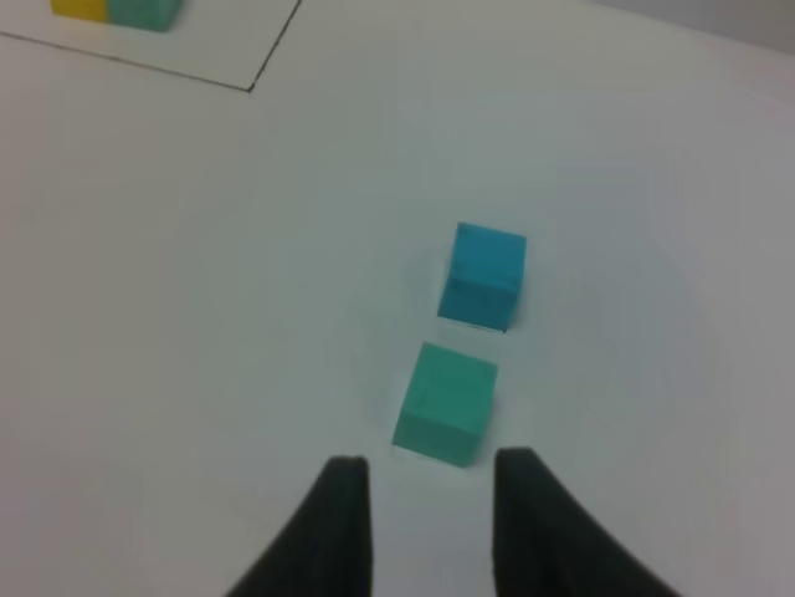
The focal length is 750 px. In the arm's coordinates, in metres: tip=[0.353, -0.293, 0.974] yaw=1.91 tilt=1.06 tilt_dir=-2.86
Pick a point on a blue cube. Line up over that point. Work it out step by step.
Blue cube: at (487, 268)
Going straight down, the gripper lands: below the image
Error right in the image ≈ 0.066 m
Error up in the image ≈ 0.218 m
Image right, in the arm's axes = (cos(yaw), sin(yaw)) = (cos(1.91), sin(1.91)) = (-0.333, 0.943)
Image up, in the arm's axes = (-sin(yaw), cos(yaw)) = (-0.943, -0.333)
Move = error right × image right + error up × image up = 0.066 × (-0.333, 0.943) + 0.218 × (-0.943, -0.333) = (-0.228, -0.010) m
Goal = tip + move = (0.353, -0.293) + (-0.228, -0.010) = (0.125, -0.303) m
Length of the move = √((-0.228)² + (-0.010)²) = 0.228 m
Lined up before moving (within 0.02 m)? 0.228 ≥ 0.02, so no
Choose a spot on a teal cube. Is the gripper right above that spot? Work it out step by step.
Teal cube: at (445, 411)
Going straight down, the gripper lands: below the image
Error right in the image ≈ 0.040 m
Error up in the image ≈ 0.130 m
Image right, in the arm's axes = (cos(yaw), sin(yaw)) = (cos(1.91), sin(1.91)) = (-0.333, 0.943)
Image up, in the arm's axes = (-sin(yaw), cos(yaw)) = (-0.943, -0.333)
Move = error right × image right + error up × image up = 0.040 × (-0.333, 0.943) + 0.130 × (-0.943, -0.333) = (-0.136, -0.006) m
Goal = tip + move = (0.353, -0.293) + (-0.136, -0.006) = (0.217, -0.299) m
Length of the move = √((-0.136)² + (-0.006)²) = 0.136 m
Lined up (within 0.02 m)? 0.136 ≥ 0.02, so no
